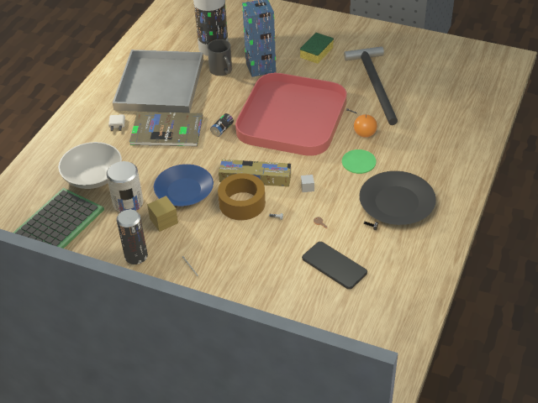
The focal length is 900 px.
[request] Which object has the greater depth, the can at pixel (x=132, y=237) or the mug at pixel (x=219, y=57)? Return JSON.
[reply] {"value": "mug"}
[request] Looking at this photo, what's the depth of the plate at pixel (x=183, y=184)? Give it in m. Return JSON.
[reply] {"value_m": 2.24}
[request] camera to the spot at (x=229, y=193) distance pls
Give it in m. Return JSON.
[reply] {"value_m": 2.19}
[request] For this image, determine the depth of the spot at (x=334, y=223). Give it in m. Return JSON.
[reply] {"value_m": 2.13}
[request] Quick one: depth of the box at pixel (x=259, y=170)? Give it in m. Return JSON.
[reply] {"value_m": 2.22}
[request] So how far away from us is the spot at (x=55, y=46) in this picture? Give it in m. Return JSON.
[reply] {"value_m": 3.83}
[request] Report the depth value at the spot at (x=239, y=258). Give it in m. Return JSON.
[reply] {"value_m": 2.07}
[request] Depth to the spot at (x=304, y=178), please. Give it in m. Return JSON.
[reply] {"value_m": 2.20}
